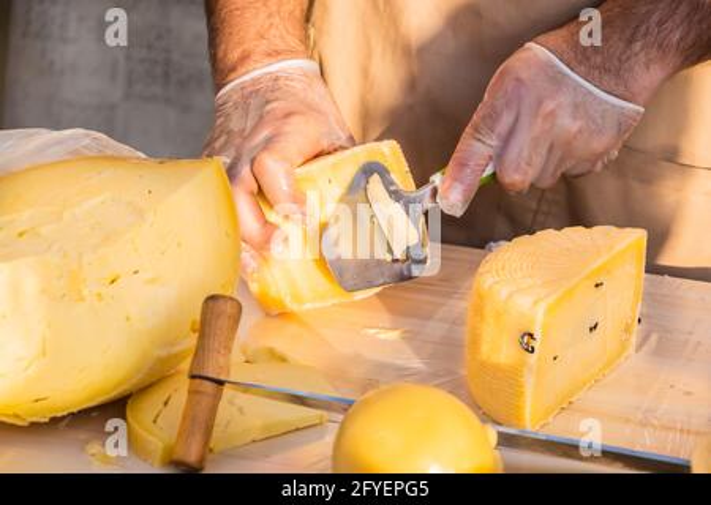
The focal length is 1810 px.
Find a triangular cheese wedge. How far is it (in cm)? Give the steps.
Position in the image: (231, 412)
Opposite edges: (128, 428), (332, 390)
Span in pixels = √((332 − 128)² + (428 − 390)²) = 208 px
Real span ≈ 13.5 cm
Depth = focal length × real span / span in pixels = 1810 × 13.5 / 208 = 117.5 cm
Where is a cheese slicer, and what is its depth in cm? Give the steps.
Position in the image: (381, 229)
Opposite edges: (334, 276), (490, 163)
Span in pixels = √((490 − 334)² + (276 − 163)²) = 193 px
Real span ≈ 14.9 cm
Depth = focal length × real span / span in pixels = 1810 × 14.9 / 193 = 139.7 cm
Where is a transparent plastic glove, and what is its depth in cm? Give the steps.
Position in the image: (536, 128)
Opposite edges: (446, 172), (615, 97)
Span in pixels = √((615 − 446)² + (172 − 97)²) = 185 px
Real span ≈ 15.3 cm
Depth = focal length × real span / span in pixels = 1810 × 15.3 / 185 = 149.7 cm
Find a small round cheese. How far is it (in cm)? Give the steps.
Position in the image: (413, 434)
Opposite edges: (338, 430), (493, 441)
Span in pixels = √((493 − 338)² + (441 − 430)²) = 155 px
Real span ≈ 8.7 cm
Depth = focal length × real span / span in pixels = 1810 × 8.7 / 155 = 101.6 cm
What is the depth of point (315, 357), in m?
1.335
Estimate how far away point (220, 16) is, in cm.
170.8
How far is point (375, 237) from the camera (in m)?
1.392
